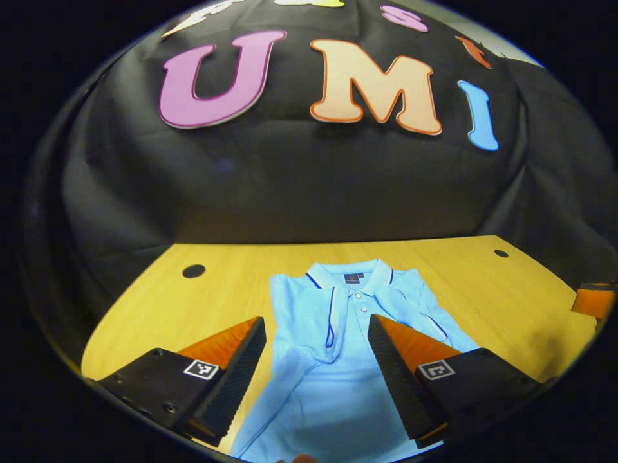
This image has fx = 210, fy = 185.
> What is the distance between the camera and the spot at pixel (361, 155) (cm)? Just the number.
38.9
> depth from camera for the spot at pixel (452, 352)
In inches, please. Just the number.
2.7
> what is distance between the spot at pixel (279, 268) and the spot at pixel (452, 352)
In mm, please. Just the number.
350
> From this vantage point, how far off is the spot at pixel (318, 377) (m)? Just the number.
0.172
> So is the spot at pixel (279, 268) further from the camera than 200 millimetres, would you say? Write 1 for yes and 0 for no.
1
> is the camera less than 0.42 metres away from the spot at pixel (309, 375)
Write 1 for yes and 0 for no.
1
